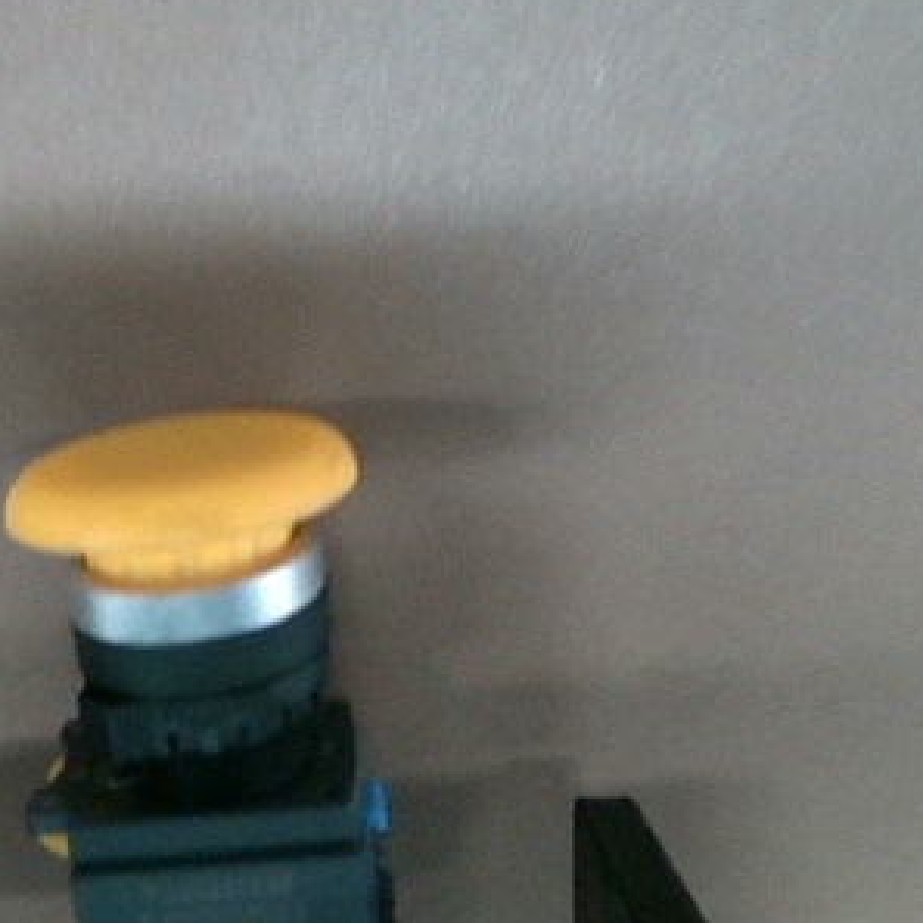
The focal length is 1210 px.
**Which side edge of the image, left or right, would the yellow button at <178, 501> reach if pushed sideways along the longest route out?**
Right

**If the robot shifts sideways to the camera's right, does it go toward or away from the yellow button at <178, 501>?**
Away from

